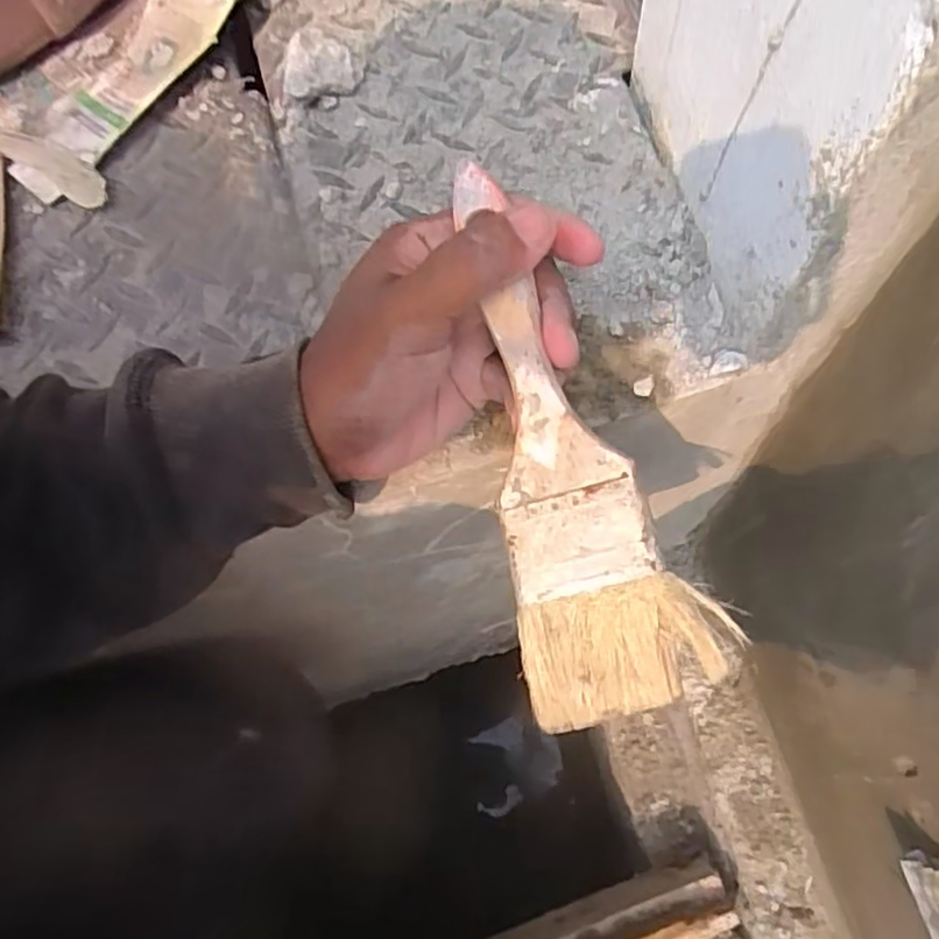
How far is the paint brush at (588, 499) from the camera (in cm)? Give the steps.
Opposite edges: (455, 172), (729, 676)
True size across the view: about 19.0 cm
Size in pixels = sqrt((729 - 455)^2 + (676 - 172)^2) = 574 px
Focal length: about 750 px
Distance from the camera = focal length * true size / size in pixels = 750 * 19.0 / 574 = 24.8 cm
